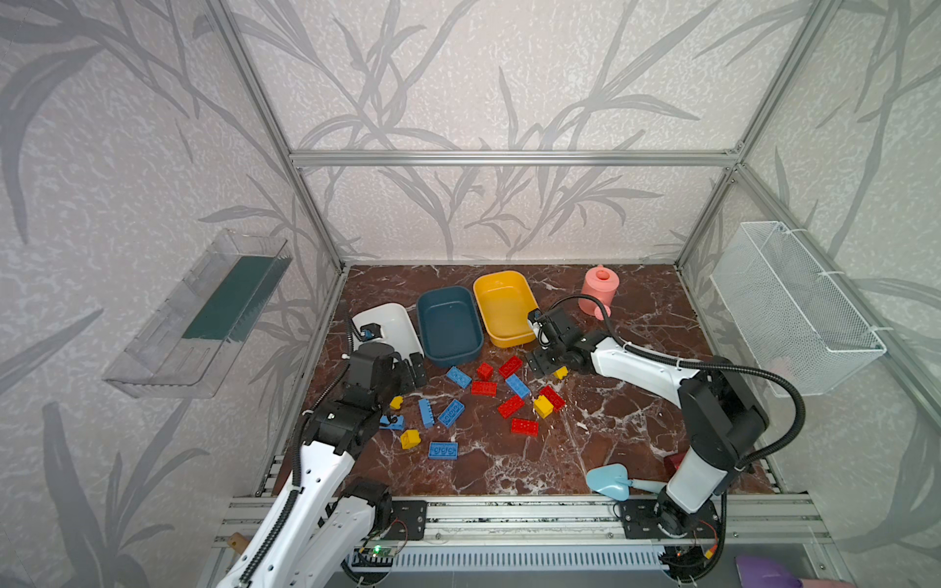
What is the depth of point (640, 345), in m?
1.031
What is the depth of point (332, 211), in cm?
111.0
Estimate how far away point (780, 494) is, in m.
0.816
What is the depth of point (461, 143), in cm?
95.4
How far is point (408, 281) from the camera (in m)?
1.188
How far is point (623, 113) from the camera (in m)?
0.899
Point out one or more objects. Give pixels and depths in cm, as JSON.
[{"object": "red lego brick", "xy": [509, 366], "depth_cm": 96.7}, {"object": "red lego brick", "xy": [510, 406], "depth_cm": 89.1}, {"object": "red lego brick", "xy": [486, 388], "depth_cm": 92.5}, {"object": "teal plastic bin", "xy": [448, 318], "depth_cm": 111.2}, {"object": "blue lego brick", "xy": [456, 375], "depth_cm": 96.2}, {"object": "red lego brick", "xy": [524, 427], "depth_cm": 86.1}]
